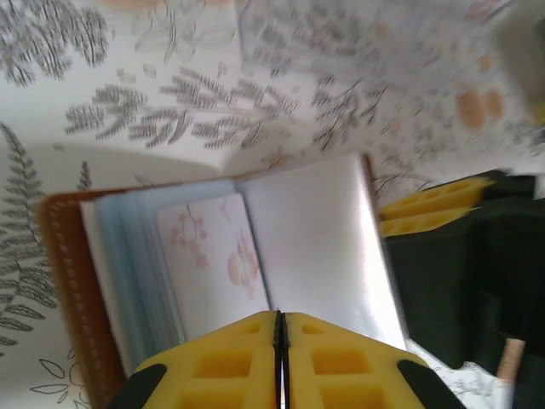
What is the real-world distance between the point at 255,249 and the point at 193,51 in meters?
0.10

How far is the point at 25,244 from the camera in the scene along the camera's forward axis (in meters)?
0.12

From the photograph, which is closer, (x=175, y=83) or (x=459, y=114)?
(x=175, y=83)

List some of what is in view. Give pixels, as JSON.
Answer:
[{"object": "credit card", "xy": [213, 256]}]

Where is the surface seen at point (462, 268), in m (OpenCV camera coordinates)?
(0.061, 0.021, 0.106)

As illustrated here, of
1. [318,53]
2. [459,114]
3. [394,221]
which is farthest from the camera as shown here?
[459,114]

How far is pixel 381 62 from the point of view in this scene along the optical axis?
0.22 meters

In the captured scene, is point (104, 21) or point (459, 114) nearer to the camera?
point (104, 21)

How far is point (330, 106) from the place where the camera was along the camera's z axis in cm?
19.3

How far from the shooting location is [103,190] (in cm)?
13.0

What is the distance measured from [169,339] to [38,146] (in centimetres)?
8.5

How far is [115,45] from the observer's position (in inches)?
5.39

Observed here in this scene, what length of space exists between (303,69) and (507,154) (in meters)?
0.22

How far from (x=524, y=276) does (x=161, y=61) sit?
15.9 centimetres

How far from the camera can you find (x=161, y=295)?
11.6cm

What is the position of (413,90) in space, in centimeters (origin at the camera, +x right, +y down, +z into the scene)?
(9.7, -8.1, 23.2)

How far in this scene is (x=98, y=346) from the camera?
11.9 centimetres

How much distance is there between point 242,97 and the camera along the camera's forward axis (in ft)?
0.54
